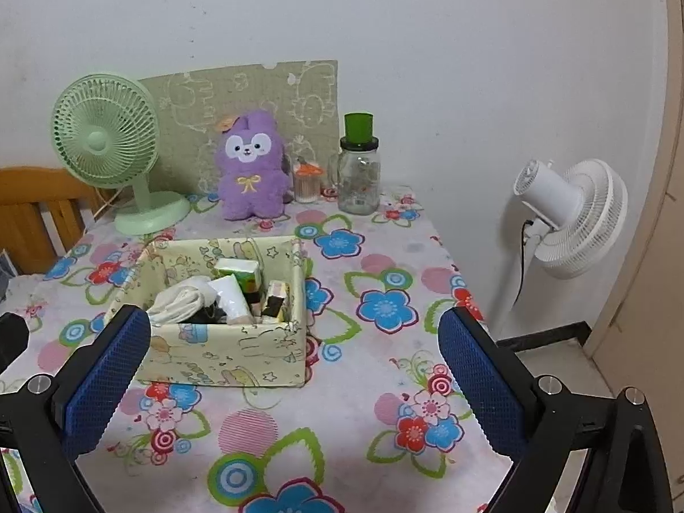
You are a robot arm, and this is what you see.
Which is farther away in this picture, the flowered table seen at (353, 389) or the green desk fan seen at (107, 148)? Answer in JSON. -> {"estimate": "green desk fan"}
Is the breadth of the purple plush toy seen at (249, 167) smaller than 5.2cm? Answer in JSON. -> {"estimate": false}
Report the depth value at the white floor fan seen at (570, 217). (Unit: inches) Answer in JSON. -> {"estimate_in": 23.4}
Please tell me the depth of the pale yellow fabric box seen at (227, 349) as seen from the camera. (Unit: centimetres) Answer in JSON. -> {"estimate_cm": 30.4}
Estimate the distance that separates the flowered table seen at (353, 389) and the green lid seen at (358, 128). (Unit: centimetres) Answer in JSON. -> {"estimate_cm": 43.8}
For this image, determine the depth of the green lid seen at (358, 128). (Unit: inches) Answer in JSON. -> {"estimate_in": 24.1}
